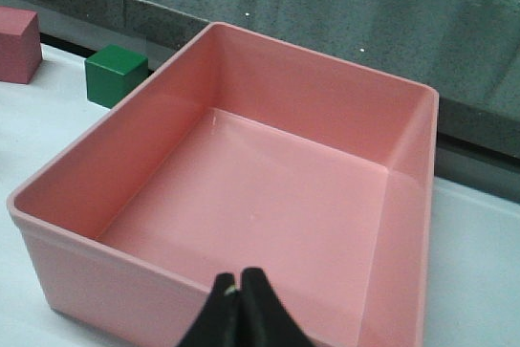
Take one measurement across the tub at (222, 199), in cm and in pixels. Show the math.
Real size ≈ 24.5 cm
Opposite edges: (50, 163), (428, 233)
Apparent size = √((428 - 50)² + (233 - 163)²) = 384 px
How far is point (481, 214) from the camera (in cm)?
48.9
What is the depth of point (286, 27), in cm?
53.1
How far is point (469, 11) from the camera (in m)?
0.695
